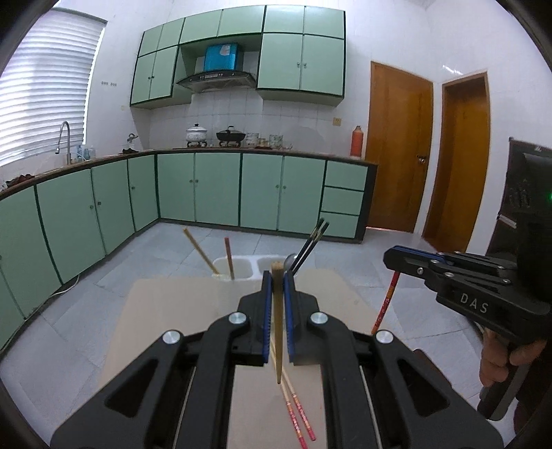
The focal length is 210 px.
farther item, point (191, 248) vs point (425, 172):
point (425, 172)
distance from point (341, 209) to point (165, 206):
1.79 m
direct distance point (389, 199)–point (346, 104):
1.21 m
